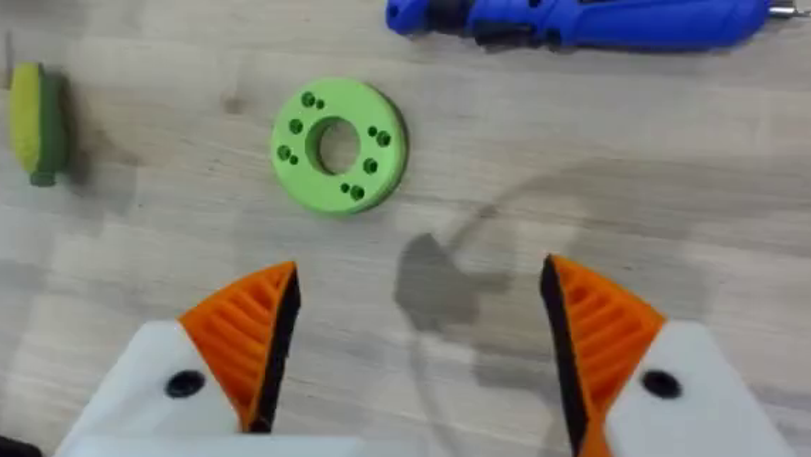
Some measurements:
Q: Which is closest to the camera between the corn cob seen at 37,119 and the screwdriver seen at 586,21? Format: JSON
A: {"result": "screwdriver"}
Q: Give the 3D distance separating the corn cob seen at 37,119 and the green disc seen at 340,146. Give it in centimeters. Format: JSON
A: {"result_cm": 22.6}
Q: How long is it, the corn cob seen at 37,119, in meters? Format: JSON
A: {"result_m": 0.091}
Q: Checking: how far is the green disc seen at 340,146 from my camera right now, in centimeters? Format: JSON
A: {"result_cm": 35.2}
